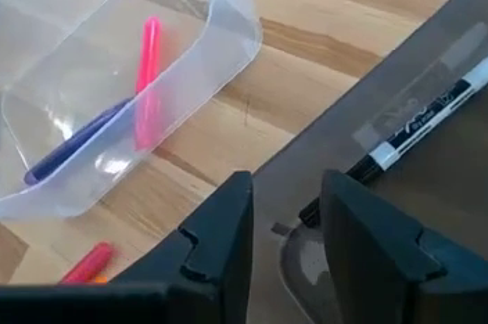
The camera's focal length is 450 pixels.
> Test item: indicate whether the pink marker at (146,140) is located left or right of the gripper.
Left.
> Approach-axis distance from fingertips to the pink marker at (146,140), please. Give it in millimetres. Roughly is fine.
148 millimeters.
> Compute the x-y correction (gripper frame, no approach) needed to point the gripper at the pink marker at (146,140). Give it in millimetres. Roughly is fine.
Left by 70 millimeters and down by 54 millimeters.
